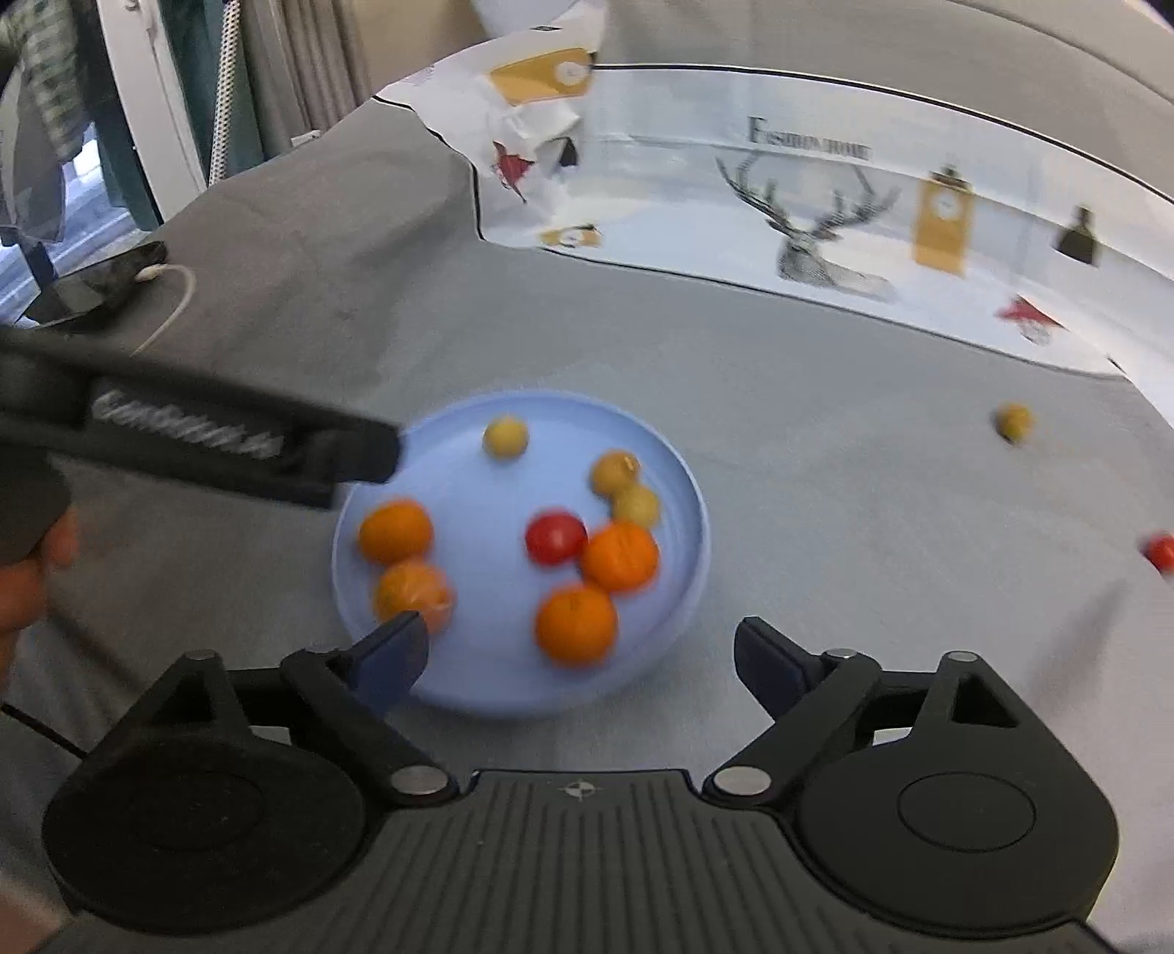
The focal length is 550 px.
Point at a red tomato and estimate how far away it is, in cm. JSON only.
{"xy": [556, 538], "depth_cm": 26.7}
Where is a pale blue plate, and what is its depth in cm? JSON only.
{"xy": [683, 514], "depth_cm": 27.7}
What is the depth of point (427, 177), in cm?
39.0
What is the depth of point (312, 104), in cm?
62.0
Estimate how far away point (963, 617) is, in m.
0.241
